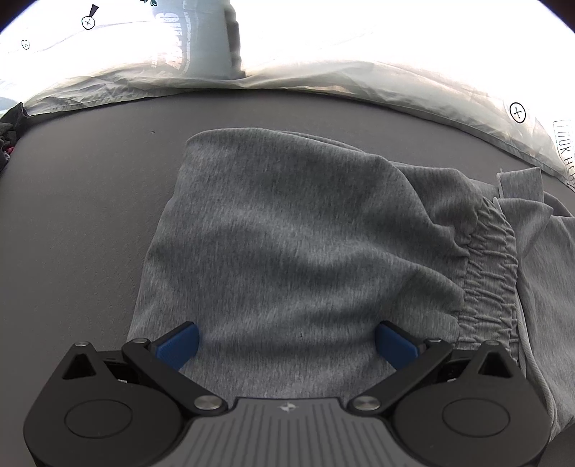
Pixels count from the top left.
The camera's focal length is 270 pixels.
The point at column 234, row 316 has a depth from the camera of 14.3 cm.
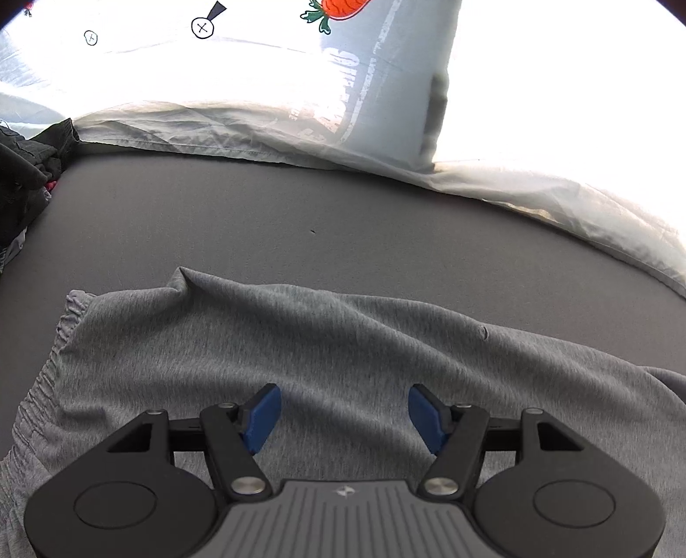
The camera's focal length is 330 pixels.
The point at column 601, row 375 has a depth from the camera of 19.7 cm.
